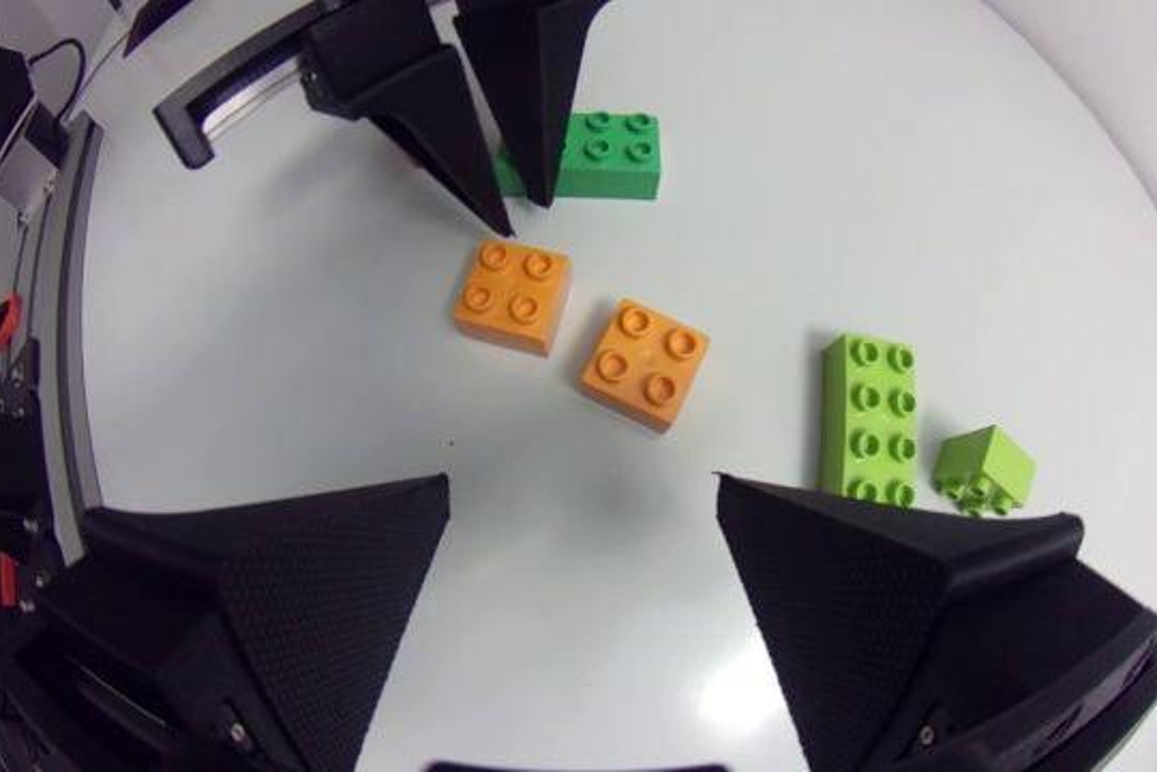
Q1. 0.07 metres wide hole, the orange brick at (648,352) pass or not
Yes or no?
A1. yes

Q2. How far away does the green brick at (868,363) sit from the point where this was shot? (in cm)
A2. The depth is 14.7 centimetres.

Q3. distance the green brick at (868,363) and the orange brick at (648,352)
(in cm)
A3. Straight line: 7.7 centimetres.

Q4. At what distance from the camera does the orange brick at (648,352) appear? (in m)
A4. Estimated at 0.151 metres.

